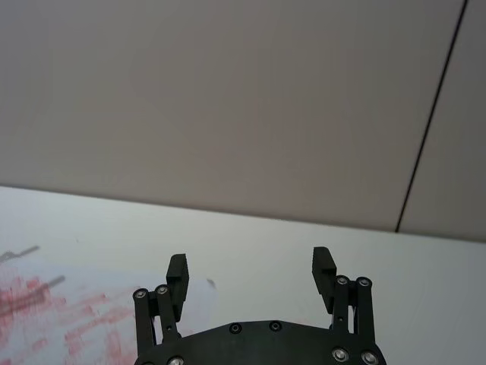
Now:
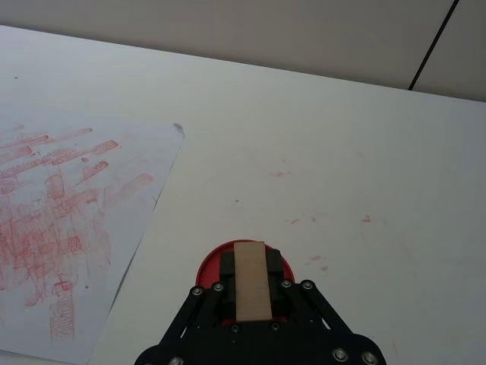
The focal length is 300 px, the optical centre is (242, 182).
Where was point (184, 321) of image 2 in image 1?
on the gripper
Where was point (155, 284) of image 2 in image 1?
out of view
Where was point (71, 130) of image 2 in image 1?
[116, 288]
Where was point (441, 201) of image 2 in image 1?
[439, 344]
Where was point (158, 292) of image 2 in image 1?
out of view
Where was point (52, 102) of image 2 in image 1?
[100, 261]
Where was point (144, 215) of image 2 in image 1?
out of view
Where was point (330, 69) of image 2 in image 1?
[325, 220]
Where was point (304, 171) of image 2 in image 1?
[315, 319]
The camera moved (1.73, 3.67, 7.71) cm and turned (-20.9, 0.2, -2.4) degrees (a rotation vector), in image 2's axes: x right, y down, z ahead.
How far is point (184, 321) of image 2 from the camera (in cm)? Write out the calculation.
Same point in image 1: it moves with the camera, so can't triangulate
Depth by eye ≈ 12.3 cm
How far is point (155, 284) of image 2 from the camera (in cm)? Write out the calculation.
Same point in image 1: out of view, so can't triangulate
Depth by eye ≈ 20.0 cm
